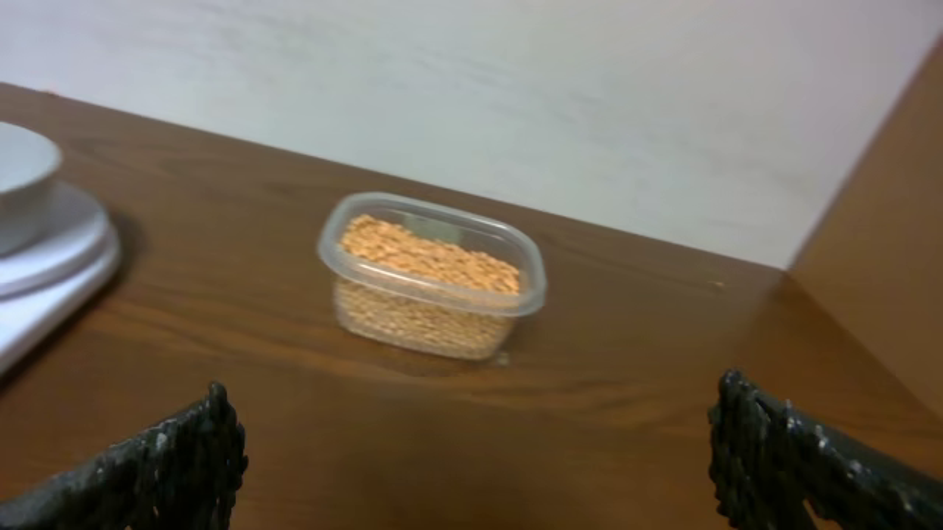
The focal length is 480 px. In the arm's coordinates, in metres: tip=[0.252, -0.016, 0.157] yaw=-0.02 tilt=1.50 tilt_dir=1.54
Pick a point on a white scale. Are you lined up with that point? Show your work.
White scale: pixel (53, 273)
Where the gripper would land if lowered straight down: below the image
Gap right in the image ~ -0.222 m
Gap up in the image ~ 0.173 m
Image right, in the arm's axes = (cos(yaw), sin(yaw)) = (cos(-0.02), sin(-0.02)) = (1.000, -0.020)
Image up, in the arm's axes = (-sin(yaw), cos(yaw)) = (0.020, 1.000)
Move = gap right * image right + gap up * image up = -0.222 * (1.000, -0.020) + 0.173 * (0.020, 1.000) = (-0.219, 0.177) m
Target = tip + move = (0.252, -0.016) + (-0.219, 0.177) = (0.033, 0.161) m
Length of the move = sqrt((-0.219)**2 + 0.177**2) = 0.282 m
Lined up (within 0.02 m)? 0.282 >= 0.02, so no
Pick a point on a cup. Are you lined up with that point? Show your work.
Cup: pixel (31, 155)
Where the gripper would land if lowered straight down: below the image
Gap right in the image ~ -0.259 m
Gap up in the image ~ 0.217 m
Image right, in the arm's axes = (cos(yaw), sin(yaw)) = (cos(-0.02), sin(-0.02)) = (1.000, -0.020)
Image up, in the arm's axes = (-sin(yaw), cos(yaw)) = (0.020, 1.000)
Move = gap right * image right + gap up * image up = -0.259 * (1.000, -0.020) + 0.217 * (0.020, 1.000) = (-0.255, 0.222) m
Target = tip + move = (0.252, -0.016) + (-0.255, 0.222) = (-0.003, 0.206) m
Length of the move = sqrt((-0.255)**2 + 0.222**2) = 0.338 m
Lined up (within 0.02 m)? 0.338 >= 0.02, so no
